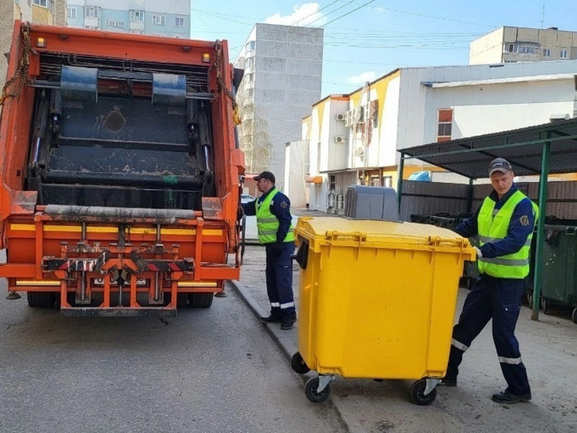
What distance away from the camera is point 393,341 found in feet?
12.5

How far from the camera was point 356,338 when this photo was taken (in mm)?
3787

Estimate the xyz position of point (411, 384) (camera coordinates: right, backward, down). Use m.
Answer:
(0.85, -4.05, 1.15)

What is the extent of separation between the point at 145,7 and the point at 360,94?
35.9 meters

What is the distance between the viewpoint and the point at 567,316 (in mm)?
7027

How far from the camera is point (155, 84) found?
19.3ft

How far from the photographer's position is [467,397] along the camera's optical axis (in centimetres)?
407

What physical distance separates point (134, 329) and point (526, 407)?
3641 mm

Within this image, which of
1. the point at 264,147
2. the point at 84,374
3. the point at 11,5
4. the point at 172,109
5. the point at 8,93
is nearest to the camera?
the point at 84,374

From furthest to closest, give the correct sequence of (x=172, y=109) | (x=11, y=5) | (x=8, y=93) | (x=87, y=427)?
(x=11, y=5) > (x=172, y=109) > (x=8, y=93) > (x=87, y=427)

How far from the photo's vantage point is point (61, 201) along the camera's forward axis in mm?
5902

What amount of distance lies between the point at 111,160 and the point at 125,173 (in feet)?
0.75

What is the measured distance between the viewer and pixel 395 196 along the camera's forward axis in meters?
9.93

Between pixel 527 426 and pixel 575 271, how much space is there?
3539 millimetres

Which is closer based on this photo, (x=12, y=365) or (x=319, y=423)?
(x=319, y=423)

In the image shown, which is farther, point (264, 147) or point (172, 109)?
point (264, 147)

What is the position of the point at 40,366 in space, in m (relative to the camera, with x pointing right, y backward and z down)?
(-1.91, -4.55, 1.16)

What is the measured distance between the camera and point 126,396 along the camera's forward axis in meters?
4.00

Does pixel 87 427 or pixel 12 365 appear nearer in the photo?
pixel 87 427

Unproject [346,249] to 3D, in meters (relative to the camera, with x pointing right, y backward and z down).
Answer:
(0.37, -3.76, 0.21)

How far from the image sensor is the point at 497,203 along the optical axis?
4.08 meters

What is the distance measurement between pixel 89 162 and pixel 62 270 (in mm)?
1725

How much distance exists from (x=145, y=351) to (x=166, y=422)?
1.60m
